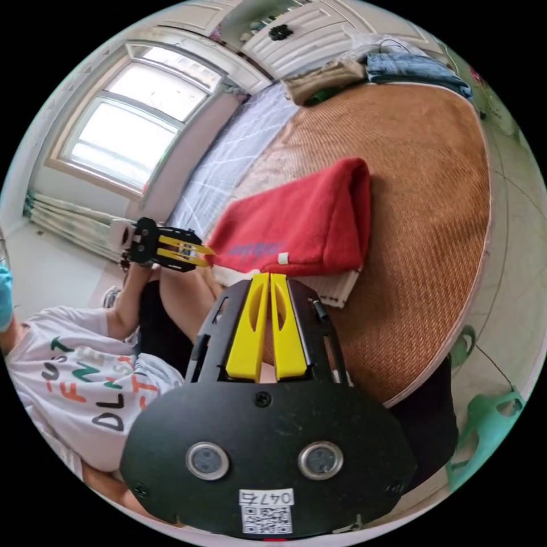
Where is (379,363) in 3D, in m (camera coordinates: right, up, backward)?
(0.108, -0.088, -0.134)

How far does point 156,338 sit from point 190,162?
1.819 metres

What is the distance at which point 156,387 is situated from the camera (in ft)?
0.914

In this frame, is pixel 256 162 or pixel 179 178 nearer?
pixel 256 162

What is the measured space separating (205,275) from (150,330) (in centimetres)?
23.5

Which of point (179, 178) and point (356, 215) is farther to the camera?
point (179, 178)

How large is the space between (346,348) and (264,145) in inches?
26.44

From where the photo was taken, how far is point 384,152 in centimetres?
18.0

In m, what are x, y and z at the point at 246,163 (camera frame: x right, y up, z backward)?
(-0.114, 0.446, -0.516)

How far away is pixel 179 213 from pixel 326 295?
1.475 meters

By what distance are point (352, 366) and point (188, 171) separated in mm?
2045

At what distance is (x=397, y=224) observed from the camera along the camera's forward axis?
0.154m

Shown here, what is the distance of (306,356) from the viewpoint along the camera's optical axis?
0.064 metres

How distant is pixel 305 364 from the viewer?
2.43 inches

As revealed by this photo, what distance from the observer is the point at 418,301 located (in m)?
0.124

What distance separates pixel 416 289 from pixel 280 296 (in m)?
0.146

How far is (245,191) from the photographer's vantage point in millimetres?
435

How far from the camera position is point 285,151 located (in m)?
0.369

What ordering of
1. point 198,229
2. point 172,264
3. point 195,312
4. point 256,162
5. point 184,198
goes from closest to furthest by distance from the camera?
point 172,264 < point 195,312 < point 256,162 < point 198,229 < point 184,198

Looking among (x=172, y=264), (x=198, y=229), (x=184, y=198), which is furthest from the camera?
(x=184, y=198)

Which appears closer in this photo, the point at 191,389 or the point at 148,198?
the point at 191,389

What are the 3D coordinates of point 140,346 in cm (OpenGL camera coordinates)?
(-40.3, -20.0, -34.8)

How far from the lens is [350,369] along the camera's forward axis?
0.494ft
